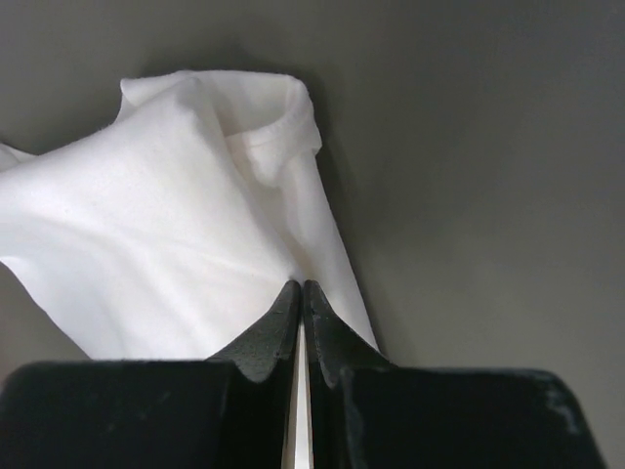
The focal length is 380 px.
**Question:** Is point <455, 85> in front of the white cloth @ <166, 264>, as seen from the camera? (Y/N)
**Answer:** Y

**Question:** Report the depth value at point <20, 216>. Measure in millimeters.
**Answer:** 188

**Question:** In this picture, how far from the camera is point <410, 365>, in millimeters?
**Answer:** 186

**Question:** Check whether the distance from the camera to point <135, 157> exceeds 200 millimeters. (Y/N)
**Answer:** N

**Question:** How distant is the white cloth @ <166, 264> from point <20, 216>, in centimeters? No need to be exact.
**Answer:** 8

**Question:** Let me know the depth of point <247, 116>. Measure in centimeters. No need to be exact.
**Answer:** 14

